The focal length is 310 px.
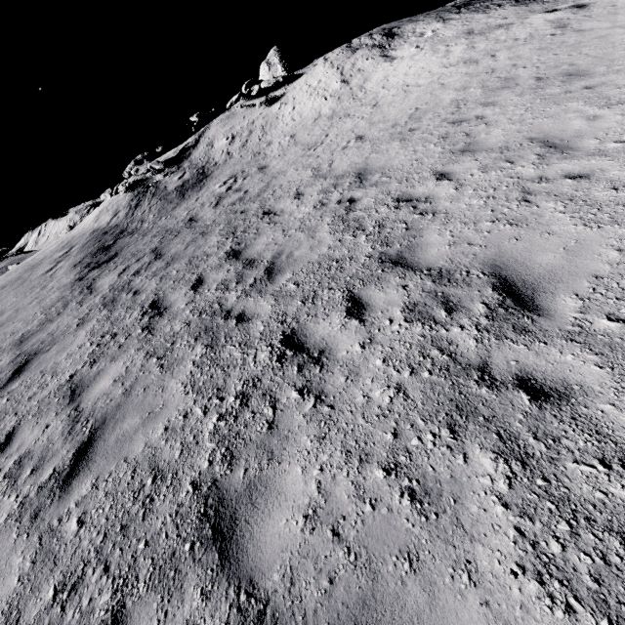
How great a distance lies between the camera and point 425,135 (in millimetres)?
8859

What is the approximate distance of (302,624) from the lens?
215 centimetres

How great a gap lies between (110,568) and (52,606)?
543mm

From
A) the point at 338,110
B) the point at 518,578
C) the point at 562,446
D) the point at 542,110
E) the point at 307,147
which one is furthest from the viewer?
the point at 338,110

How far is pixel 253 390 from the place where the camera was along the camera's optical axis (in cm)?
397

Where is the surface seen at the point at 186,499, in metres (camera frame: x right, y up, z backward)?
(-1.27, -1.88, -3.14)

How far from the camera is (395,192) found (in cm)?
692

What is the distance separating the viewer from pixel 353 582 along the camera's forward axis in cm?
223

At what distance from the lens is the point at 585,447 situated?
2.36 meters

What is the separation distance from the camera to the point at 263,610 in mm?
2273

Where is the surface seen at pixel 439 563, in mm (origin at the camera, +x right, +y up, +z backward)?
(876, -1729, -2148)

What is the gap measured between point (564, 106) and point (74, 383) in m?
11.4

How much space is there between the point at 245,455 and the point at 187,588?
110 cm

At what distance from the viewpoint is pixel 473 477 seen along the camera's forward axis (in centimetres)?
247

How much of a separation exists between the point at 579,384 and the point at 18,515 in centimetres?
613

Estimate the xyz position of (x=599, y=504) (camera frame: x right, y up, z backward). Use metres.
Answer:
(1.93, -1.30, -2.11)

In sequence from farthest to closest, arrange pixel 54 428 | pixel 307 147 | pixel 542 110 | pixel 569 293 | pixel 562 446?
1. pixel 307 147
2. pixel 542 110
3. pixel 54 428
4. pixel 569 293
5. pixel 562 446

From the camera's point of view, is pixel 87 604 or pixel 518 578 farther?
pixel 87 604

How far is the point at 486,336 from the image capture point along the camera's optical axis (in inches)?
134

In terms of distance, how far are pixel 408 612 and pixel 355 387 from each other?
6.03 feet

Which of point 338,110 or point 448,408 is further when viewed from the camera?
point 338,110

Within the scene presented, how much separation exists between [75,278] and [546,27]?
1916 cm

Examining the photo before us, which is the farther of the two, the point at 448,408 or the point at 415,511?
the point at 448,408
